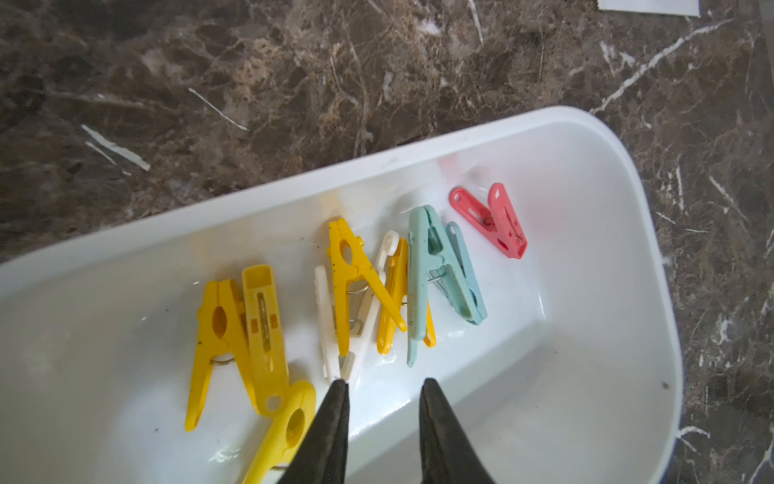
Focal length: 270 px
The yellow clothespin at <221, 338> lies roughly 2.7 in from the fingertips.
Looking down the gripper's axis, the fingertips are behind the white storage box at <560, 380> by 2.1 in.
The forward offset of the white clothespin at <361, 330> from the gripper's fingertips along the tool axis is 1.3 in.
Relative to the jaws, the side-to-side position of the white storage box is 4.4 in right.
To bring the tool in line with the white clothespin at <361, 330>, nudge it left.
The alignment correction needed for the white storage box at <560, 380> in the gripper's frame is 4.4 in right and 2.4 in down.
